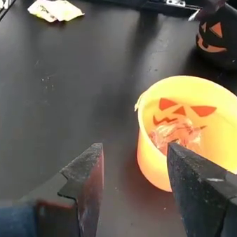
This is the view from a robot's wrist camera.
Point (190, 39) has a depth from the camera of fifty-five centimetres.
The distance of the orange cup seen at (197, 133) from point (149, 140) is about twelve centimetres.
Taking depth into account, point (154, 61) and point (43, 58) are twenty-three centimetres apart.
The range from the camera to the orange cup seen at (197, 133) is thirty-five centimetres.
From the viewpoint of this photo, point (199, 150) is thirty-four centimetres away.
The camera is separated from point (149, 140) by twenty-six centimetres.
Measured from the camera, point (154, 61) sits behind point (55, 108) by nine centimetres.
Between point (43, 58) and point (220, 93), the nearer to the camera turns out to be point (220, 93).
